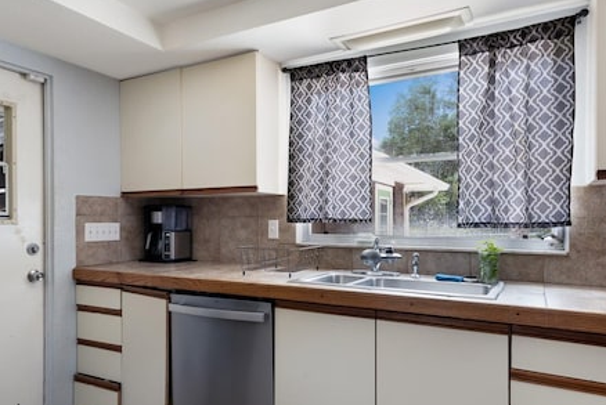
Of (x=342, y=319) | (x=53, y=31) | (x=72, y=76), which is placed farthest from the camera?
(x=72, y=76)

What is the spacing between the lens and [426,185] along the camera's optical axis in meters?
2.34

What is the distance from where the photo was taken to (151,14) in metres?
2.21

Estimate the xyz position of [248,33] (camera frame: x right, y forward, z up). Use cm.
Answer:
(-28, 213, 84)

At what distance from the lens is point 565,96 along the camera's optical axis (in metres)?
1.94

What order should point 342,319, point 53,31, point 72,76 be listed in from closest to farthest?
point 342,319, point 53,31, point 72,76

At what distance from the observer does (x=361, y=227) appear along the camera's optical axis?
2491 mm

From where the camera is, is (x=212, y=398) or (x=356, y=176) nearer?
(x=212, y=398)

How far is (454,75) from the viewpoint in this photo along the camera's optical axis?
7.48ft

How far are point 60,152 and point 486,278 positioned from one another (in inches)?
93.5

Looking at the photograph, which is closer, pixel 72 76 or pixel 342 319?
pixel 342 319

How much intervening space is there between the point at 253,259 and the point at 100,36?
1509mm

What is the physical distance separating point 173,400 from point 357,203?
1425mm

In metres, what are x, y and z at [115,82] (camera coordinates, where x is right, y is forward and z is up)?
(-1.26, 2.81, 0.80)

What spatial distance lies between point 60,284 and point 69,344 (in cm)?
37

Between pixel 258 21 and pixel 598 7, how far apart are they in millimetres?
1378

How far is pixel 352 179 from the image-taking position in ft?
7.94

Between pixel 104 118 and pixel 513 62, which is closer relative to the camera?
pixel 513 62

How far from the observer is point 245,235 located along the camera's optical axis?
274 cm

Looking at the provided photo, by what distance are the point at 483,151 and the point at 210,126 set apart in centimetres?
148

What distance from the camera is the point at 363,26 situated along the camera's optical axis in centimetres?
206

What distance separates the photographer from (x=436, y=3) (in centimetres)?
184

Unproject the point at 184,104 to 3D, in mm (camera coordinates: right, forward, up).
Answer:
(-726, 2579, 599)
